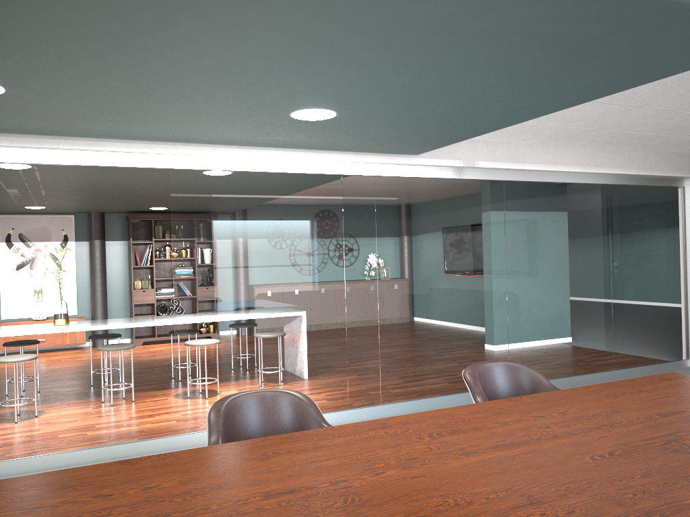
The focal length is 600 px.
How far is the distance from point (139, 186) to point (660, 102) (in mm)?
4724

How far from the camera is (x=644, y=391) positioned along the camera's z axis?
2284 millimetres

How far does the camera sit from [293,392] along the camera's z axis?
2241mm

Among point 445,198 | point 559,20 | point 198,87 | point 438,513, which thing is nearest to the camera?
point 438,513

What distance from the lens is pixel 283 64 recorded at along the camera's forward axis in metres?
2.40

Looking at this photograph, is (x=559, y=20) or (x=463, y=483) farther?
(x=559, y=20)

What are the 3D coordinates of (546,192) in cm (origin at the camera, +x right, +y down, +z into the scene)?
(182, -60, 540)

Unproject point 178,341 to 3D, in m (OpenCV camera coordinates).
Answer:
(-1.12, 0.56, 4.02)

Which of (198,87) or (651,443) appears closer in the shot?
(651,443)

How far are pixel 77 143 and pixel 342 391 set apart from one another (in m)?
2.51

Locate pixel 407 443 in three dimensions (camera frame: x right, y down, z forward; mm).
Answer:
(181, 538, 1732)

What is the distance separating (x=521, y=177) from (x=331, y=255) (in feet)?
6.40

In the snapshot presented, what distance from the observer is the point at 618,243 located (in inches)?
227

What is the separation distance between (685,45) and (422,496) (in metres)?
2.01

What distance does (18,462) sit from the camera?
11.8 ft

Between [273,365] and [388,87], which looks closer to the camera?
[388,87]

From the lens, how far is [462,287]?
499 centimetres

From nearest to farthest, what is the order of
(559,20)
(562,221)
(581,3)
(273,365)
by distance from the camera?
(581,3), (559,20), (273,365), (562,221)

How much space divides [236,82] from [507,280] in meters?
3.33

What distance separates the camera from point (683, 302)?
20.2 ft

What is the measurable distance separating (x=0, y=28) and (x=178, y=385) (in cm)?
262

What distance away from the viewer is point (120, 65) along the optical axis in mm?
2350

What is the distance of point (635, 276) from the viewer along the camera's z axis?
5866 millimetres
